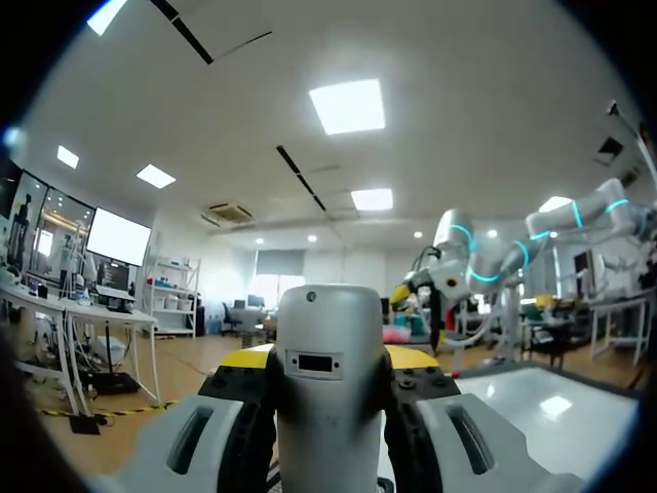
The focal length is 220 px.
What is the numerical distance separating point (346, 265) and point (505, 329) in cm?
398.1

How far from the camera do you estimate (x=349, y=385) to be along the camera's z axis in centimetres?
7.4

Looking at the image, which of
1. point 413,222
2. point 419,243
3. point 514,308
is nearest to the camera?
point 514,308

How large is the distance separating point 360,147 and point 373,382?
97.17 inches

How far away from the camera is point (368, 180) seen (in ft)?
9.321

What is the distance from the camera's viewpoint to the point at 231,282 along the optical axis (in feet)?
17.771

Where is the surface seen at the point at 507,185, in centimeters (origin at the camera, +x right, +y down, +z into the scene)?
(260.6, -103.3, 236.8)

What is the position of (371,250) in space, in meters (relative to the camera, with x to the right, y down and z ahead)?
(0.908, -0.100, 5.252)

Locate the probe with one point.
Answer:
(331, 371)

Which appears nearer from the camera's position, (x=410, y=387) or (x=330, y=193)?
(x=410, y=387)

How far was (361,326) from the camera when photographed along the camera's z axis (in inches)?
3.29

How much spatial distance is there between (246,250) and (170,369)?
4474 mm

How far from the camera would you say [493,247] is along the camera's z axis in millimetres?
467

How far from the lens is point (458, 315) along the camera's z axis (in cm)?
390.4

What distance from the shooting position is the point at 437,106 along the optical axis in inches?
58.21

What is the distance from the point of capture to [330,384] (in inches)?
2.93

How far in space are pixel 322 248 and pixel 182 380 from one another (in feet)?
14.318

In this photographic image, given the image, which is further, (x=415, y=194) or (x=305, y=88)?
(x=415, y=194)
